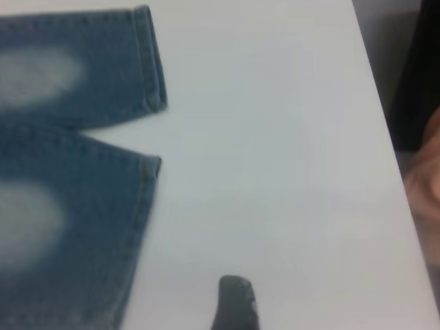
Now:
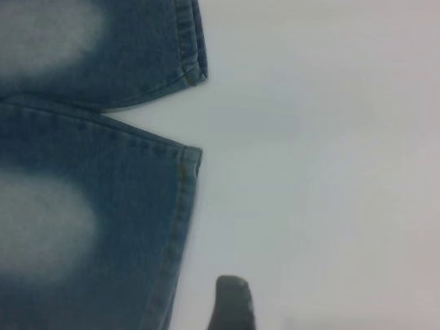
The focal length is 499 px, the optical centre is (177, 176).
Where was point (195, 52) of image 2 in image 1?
[157, 89]
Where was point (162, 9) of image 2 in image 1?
[130, 60]
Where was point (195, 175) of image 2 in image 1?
[155, 176]
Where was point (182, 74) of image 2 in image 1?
[146, 104]
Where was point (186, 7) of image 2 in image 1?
[150, 59]
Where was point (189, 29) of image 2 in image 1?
[152, 73]
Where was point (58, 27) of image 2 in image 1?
[42, 74]
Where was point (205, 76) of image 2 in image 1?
[165, 105]
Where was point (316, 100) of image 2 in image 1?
[257, 122]
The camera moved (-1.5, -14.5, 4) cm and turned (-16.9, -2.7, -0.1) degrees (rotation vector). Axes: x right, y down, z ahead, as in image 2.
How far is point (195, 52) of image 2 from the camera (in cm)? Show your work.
Match in image 1: (157, 89)
Lens distortion: small
Corrected for the turn = (157, 89) rotated by (16.9, 2.7, 0.1) degrees = (180, -76)
Parallax in y = -76 − 52 = -128 px
Pixels from centre = -76 − 176 = -252 px
Depth = (focal length × move down − pixels from centre × move ahead) ÷ parallax = (499 × (-14.5) − (-252) × 4) ÷ (-128) = (-7235.5 − (-1008)) ÷ (-128) = -6227.5 ÷ (-128) = 48.7 cm
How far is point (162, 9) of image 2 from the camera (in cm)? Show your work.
Match in image 1: (130, 60)
Lens distortion: small
Corrected for the turn = (130, 60) rotated by (16.9, 2.7, 0.1) degrees = (150, -111)
Parallax in y = -111 − 9 = -120 px
Pixels from centre = -111 − 176 = -287 px
Depth = (focal length × move down − pixels from centre × move ahead) ÷ parallax = (499 × (-14.5) − (-287) × 4) ÷ (-120) = (-7235.5 − (-1148)) ÷ (-120) = -6087.5 ÷ (-120) = 50.7 cm
